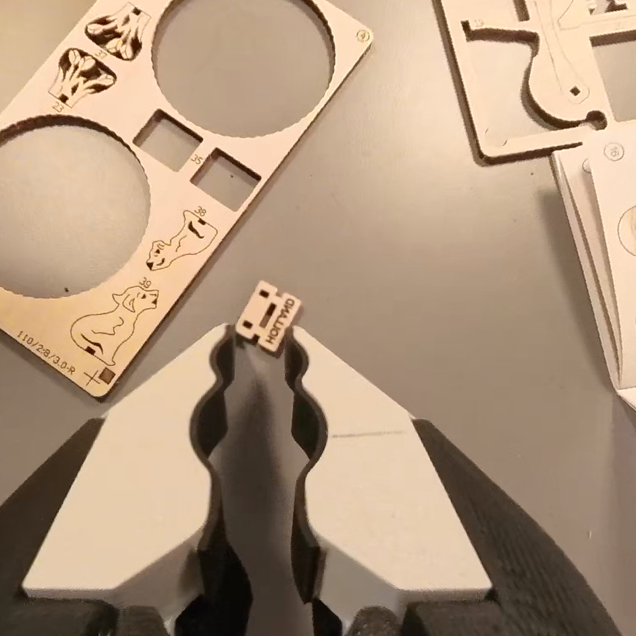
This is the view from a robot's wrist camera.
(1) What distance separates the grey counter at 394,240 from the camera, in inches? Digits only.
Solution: 6.7
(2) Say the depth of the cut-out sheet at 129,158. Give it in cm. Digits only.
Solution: 16.5
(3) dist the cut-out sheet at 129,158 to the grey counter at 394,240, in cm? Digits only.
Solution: 9.9
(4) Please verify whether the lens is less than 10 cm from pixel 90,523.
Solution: yep
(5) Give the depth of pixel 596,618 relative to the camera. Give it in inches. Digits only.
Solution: 2.4
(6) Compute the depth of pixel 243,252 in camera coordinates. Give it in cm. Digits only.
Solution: 16.2
